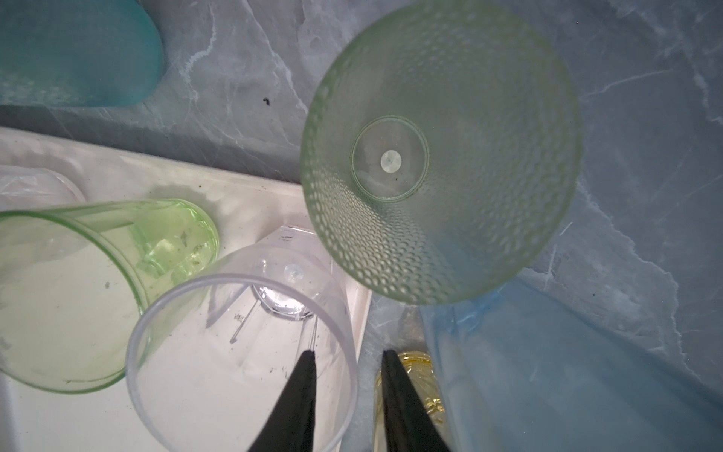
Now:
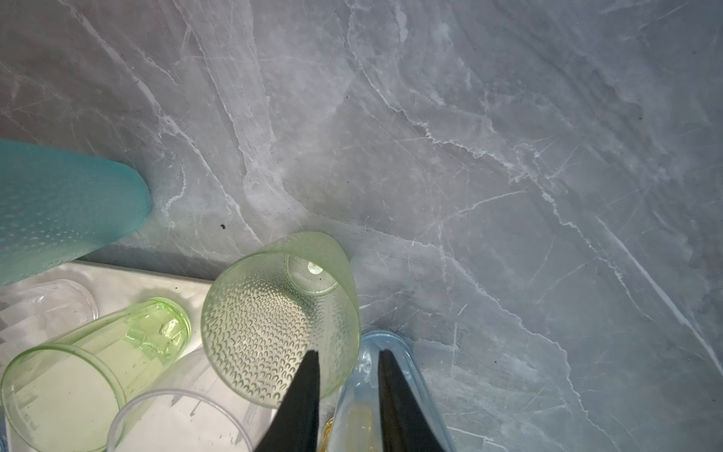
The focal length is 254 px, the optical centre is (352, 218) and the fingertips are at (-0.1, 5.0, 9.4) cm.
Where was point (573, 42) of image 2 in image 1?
out of view
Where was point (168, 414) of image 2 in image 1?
[202, 338]
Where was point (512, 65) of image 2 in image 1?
out of view
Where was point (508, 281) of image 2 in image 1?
[628, 194]
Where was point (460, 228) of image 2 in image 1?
[582, 119]
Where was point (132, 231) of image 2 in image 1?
[138, 103]
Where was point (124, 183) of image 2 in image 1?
[128, 19]
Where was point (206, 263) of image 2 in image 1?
[241, 153]
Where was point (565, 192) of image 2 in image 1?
[721, 75]
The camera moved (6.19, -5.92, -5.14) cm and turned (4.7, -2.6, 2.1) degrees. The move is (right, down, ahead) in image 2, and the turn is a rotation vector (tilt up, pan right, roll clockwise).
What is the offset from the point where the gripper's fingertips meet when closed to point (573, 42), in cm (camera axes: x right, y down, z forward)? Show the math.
Same point in image 1: out of view, so can't triangulate
Depth ≈ 18.8 cm
Right of the camera ≈ 16.4 cm
Down from the camera ≈ -12.2 cm
From the fingertips = (right, down, depth) − fingertips = (16.4, -12.2, 18.8) − (-0.1, 5.0, 9.4) = (16.5, -17.2, 9.4) cm
Between the fingers? no
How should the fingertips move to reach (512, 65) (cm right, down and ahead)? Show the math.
Same point in image 1: out of view, so can't triangulate
Depth ≈ 19.1 cm
Right of the camera ≈ 12.0 cm
Down from the camera ≈ -10.8 cm
From the fingertips = (right, down, depth) − fingertips = (12.0, -10.8, 19.1) − (-0.1, 5.0, 9.4) = (12.1, -15.8, 9.7) cm
Between the fingers? no
